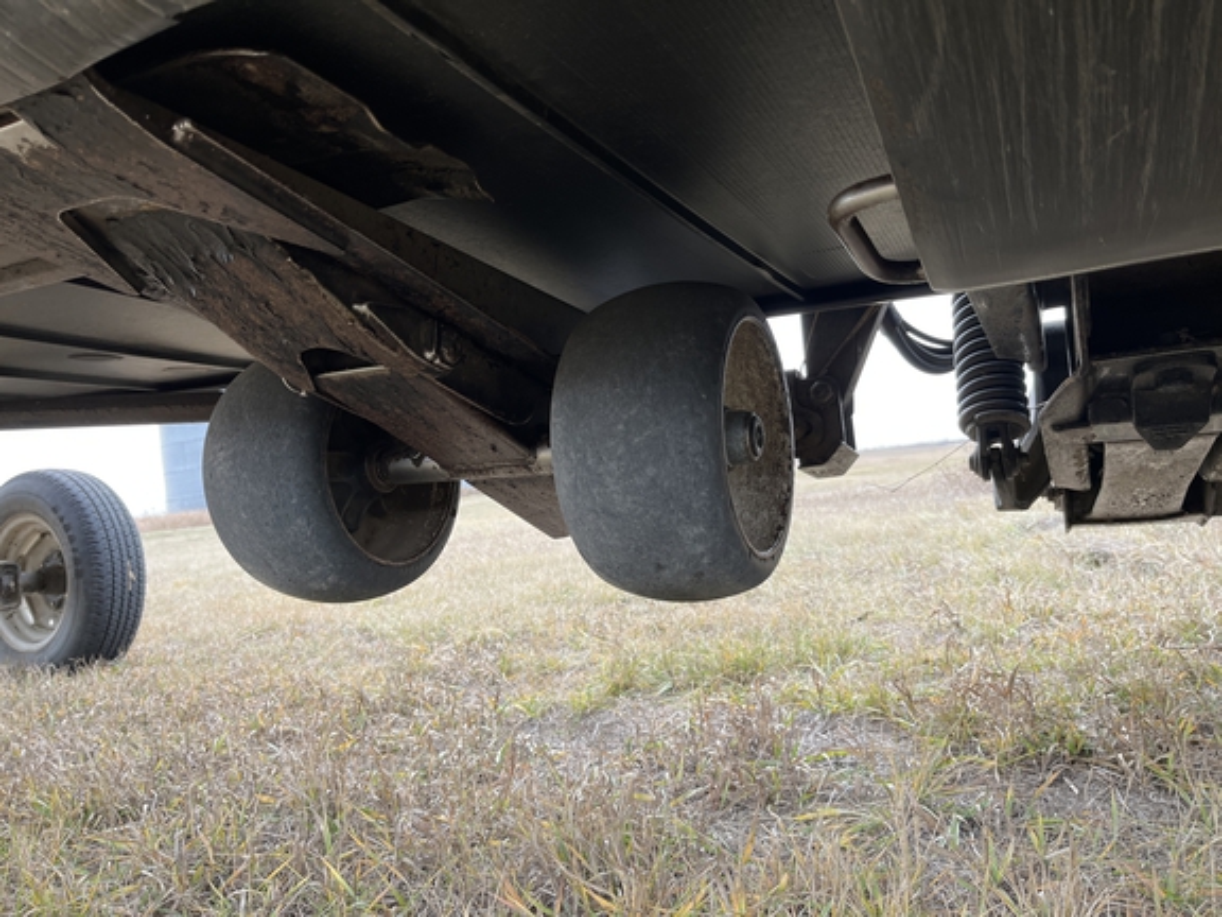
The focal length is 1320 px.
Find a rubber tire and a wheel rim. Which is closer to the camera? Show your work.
Rubber tire: pixel (662, 444), depth ≈ 146.8 cm
Wheel rim: pixel (771, 444), depth ≈ 174.2 cm
Depths: 146.8 < 174.2
Closer: rubber tire
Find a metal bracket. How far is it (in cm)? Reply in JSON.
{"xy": [862, 236], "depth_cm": 131.9}
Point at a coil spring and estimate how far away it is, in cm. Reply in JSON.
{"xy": [985, 378], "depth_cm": 205.8}
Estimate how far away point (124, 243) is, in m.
1.364
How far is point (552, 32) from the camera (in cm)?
119.9
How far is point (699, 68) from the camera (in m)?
1.259
